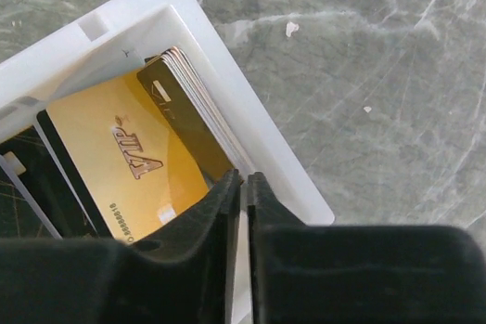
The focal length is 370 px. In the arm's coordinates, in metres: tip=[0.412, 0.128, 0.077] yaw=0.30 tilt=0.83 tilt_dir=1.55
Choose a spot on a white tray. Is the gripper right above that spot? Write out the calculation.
White tray: at (157, 15)
Where the gripper would land: (214, 149)
Offset right in the picture ≈ -0.037 m
Offset up in the picture ≈ 0.060 m
Picture right, in the arm's axes = (cos(yaw), sin(yaw)) = (cos(0.30), sin(0.30)) = (0.955, 0.296)
Picture up, in the arm's axes = (-sin(yaw), cos(yaw)) = (-0.296, 0.955)
Move = offset right × picture right + offset up × picture up = -0.037 × (0.955, 0.296) + 0.060 × (-0.296, 0.955) = (-0.053, 0.046) m
New position = tip + move = (0.412, 0.128) + (-0.053, 0.046) = (0.359, 0.174) m
Length of the move = √((-0.053)² + 0.046²) = 0.070 m
Lined up (within 0.02 m)? 0.070 ≥ 0.02, so no
